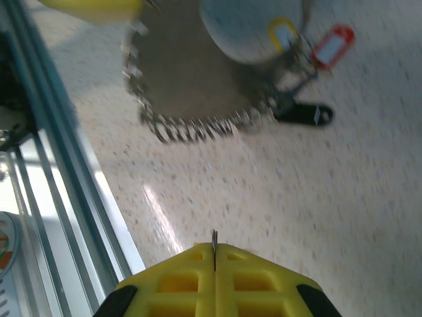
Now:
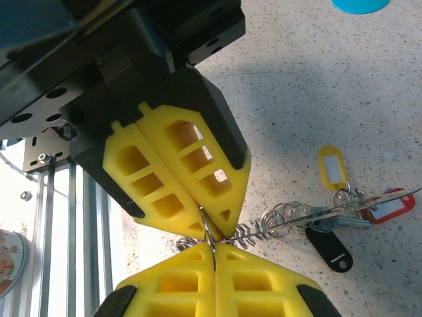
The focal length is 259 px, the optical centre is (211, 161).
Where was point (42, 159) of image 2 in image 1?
[1, 136]
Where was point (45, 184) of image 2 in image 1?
[14, 160]
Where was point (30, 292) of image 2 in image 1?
[35, 261]
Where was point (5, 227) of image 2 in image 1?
out of view
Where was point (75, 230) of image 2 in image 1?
[58, 190]
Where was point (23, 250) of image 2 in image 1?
[12, 222]
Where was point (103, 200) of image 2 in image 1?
[76, 154]
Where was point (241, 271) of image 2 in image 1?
on the gripper
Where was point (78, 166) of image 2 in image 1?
[40, 133]
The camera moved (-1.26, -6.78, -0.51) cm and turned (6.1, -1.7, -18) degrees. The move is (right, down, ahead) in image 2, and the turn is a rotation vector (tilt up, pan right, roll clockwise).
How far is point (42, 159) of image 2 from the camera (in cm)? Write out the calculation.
Match in image 1: (1, 136)
Lens distortion: small
Corrected for the turn = (1, 136) rotated by (-6.1, 1.7, 18) degrees = (30, 104)
Disparity in y = 104 - 159 = -55 px
Pixels from centre = 104 - 161 = -57 px
Depth = (focal length × move down - pixels from centre × move ahead) / disparity = (259 × (-6.78) - (-57) × (-0.51)) / (-55) = (-1756.02 - 29.07) / (-55) = -1785.09 / (-55) = 32.5 cm
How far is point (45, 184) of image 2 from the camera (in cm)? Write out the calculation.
Match in image 1: (14, 160)
Lens distortion: small
Corrected for the turn = (14, 160) rotated by (-6.1, 1.7, 18) degrees = (32, 129)
Disparity in y = 129 - 184 = -55 px
Pixels from centre = 129 - 161 = -32 px
Depth = (focal length × move down - pixels from centre × move ahead) / disparity = (259 × (-6.78) - (-32) × (-0.51)) / (-55) = (-1756.02 - 16.32) / (-55) = -1772.34 / (-55) = 32.2 cm
